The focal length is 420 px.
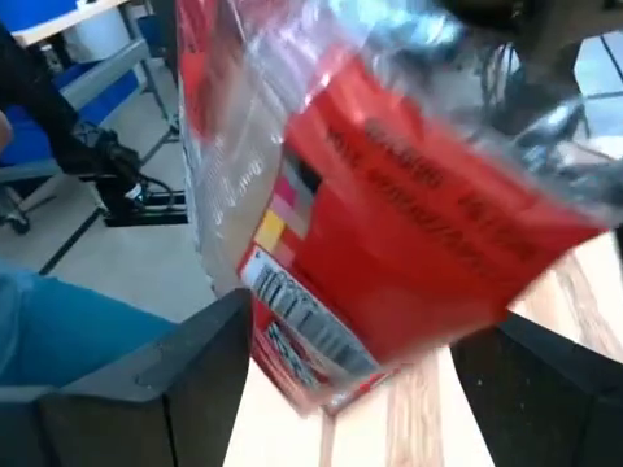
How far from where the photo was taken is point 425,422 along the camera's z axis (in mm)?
358

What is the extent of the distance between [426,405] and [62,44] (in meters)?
3.499

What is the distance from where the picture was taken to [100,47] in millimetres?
3070

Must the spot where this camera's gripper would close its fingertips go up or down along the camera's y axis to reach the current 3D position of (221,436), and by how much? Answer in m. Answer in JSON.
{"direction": "down", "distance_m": 0.021}

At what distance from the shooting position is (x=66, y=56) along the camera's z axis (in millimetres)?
2921

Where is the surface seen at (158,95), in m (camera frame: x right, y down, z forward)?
(-1.293, -1.169, 3.539)

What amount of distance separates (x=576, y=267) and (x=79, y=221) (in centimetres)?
284.1

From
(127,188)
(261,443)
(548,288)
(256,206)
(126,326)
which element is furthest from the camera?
(127,188)

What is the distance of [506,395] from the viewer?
0.080 metres

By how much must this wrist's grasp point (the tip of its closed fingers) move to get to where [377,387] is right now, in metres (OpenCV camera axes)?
(0.052, 0.126, 0.284)

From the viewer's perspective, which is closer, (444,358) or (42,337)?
(444,358)

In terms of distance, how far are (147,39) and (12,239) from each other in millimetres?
1796

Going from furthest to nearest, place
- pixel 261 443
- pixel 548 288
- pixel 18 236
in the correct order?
pixel 18 236
pixel 548 288
pixel 261 443

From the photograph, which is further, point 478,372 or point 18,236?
point 18,236

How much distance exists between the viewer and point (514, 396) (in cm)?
7.7

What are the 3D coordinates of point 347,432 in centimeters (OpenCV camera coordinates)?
(3.1, 17.3, 36.2)

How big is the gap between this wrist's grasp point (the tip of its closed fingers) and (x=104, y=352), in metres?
0.490

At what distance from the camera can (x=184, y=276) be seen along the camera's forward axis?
2029mm

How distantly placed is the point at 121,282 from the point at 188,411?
2.238 m

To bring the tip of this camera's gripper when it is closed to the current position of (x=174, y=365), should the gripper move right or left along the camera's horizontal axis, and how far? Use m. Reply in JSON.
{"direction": "left", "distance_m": 0.031}

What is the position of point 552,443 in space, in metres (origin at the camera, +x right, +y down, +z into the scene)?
(0.039, 0.034, 0.067)

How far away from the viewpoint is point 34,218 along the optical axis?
280.7 centimetres

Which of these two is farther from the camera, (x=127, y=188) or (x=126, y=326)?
(x=127, y=188)

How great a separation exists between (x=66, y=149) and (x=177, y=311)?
1.323 meters

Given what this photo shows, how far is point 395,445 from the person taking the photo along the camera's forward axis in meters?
0.346

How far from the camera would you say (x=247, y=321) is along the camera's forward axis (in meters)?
0.099

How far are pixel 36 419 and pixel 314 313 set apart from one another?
63 mm
